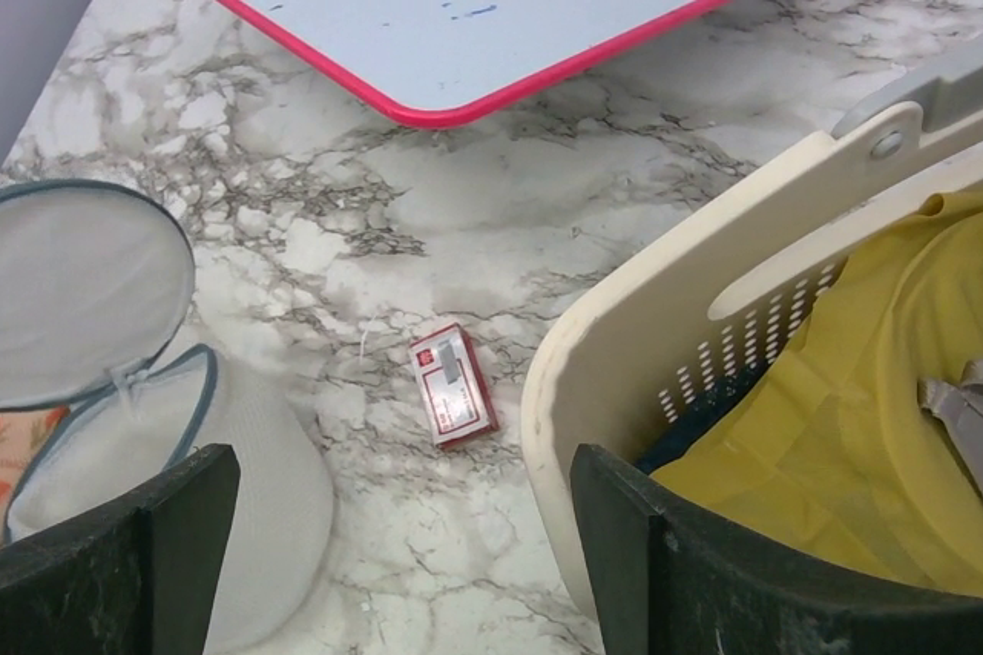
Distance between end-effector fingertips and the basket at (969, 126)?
The straight-line distance between the gripper tips and the basket at (969, 126) is 0.189 metres.
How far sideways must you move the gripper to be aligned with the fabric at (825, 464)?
The lateral move that lines the hand up with the fabric at (825, 464) is 0.130 metres to the right.
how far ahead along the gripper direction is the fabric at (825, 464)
The axial distance from the jaws to the fabric at (825, 464) is 0.027 metres.
